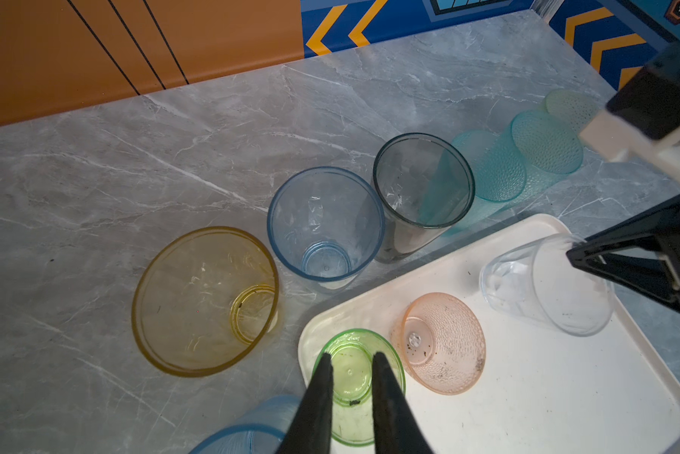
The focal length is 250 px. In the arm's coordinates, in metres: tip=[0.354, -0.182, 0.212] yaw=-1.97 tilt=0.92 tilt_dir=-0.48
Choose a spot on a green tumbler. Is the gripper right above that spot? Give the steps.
Green tumbler: at (351, 381)
Where the gripper would land: (332, 358)
Gap right in the picture ≈ 0.020 m
Gap up in the picture ≈ -0.020 m
Picture right, in the arm's axes = (cos(yaw), sin(yaw)) = (cos(-1.97), sin(-1.97)) = (-0.389, -0.921)
Picture up, in the arm's axes = (-sin(yaw), cos(yaw)) = (0.921, -0.389)
Move = gap right * picture right + gap up * picture up = 0.020 * (-0.389, -0.921) + (-0.020) * (0.921, -0.389) = (-0.026, -0.011) m
New position = tip + move = (0.354, -0.182) + (-0.026, -0.011) = (0.328, -0.193) m
Length of the move = sqrt((-0.026)^2 + (-0.011)^2) = 0.028 m
Lined up (within 0.02 m)? 0.028 >= 0.02, so no
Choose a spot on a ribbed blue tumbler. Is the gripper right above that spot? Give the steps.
Ribbed blue tumbler: at (251, 428)
Where the gripper would land: (332, 358)
Gap right in the picture ≈ -0.046 m
Gap up in the picture ≈ -0.027 m
Picture right, in the arm's axes = (cos(yaw), sin(yaw)) = (cos(-1.97), sin(-1.97)) = (-0.389, -0.921)
Picture up, in the arm's axes = (-sin(yaw), cos(yaw)) = (0.921, -0.389)
Move = gap right * picture right + gap up * picture up = -0.046 * (-0.389, -0.921) + (-0.027) * (0.921, -0.389) = (-0.007, 0.053) m
New position = tip + move = (0.354, -0.182) + (-0.007, 0.053) = (0.347, -0.129) m
Length of the move = sqrt((-0.007)^2 + 0.053^2) = 0.053 m
Lined up (within 0.02 m)? 0.053 >= 0.02, so no
